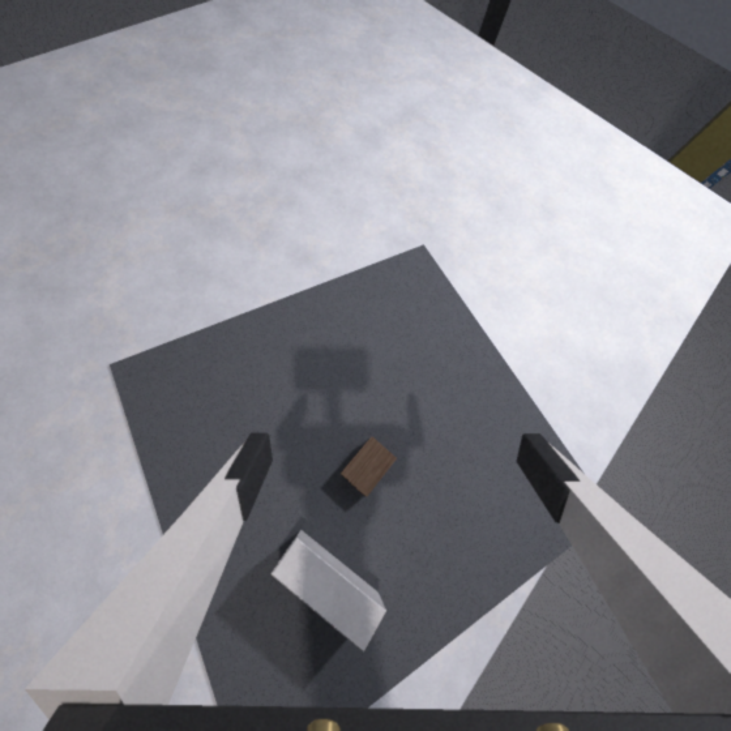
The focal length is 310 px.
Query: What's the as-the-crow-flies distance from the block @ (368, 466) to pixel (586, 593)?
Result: About 135.9 cm
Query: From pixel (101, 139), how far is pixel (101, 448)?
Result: About 45.8 cm
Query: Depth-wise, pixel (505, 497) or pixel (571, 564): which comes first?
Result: Pixel (505, 497)
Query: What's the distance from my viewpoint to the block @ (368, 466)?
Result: About 32.3 cm
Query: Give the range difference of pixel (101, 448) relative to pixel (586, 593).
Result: About -82.2 cm
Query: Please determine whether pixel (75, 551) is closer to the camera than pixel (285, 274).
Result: Yes
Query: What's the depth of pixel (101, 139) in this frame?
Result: About 46.3 cm
